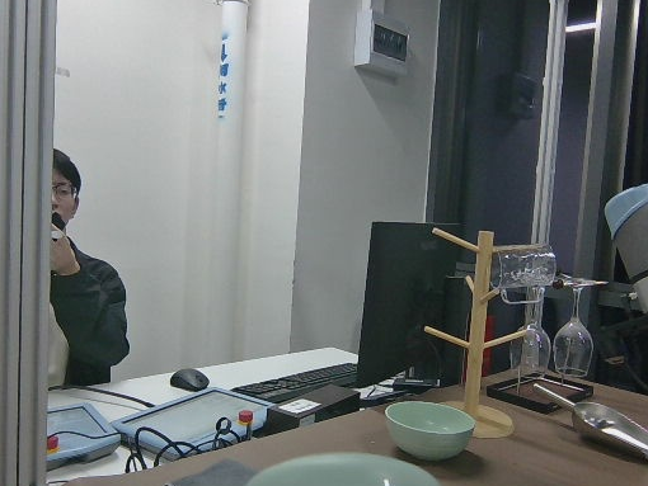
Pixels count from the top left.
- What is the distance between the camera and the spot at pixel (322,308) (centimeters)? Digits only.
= 274.5
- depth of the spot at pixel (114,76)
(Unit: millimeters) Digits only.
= 2528
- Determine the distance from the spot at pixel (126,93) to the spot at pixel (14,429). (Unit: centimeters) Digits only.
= 218.2
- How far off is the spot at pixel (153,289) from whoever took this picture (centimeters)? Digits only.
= 276.4
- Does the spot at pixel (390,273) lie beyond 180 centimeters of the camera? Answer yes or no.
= No
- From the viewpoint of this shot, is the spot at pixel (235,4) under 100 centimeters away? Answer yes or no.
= No
